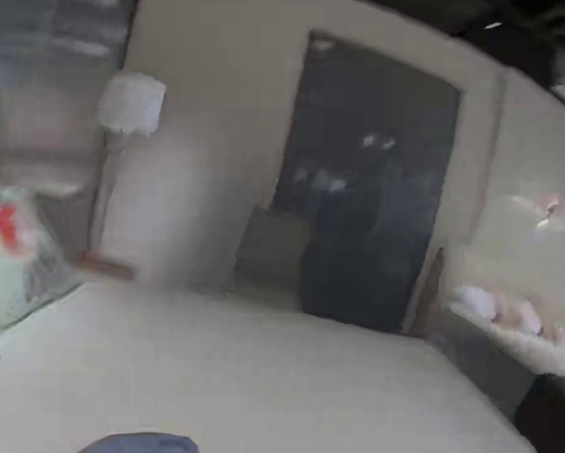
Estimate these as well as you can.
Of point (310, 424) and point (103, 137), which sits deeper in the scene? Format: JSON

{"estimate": "point (103, 137)"}

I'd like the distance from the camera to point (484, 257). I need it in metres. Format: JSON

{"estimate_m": 3.05}

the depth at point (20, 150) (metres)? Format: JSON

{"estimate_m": 1.39}

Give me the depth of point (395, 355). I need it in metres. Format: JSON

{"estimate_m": 1.22}

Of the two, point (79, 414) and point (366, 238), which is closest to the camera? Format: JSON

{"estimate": "point (79, 414)"}

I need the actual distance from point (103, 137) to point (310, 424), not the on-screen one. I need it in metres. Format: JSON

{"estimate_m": 2.53}

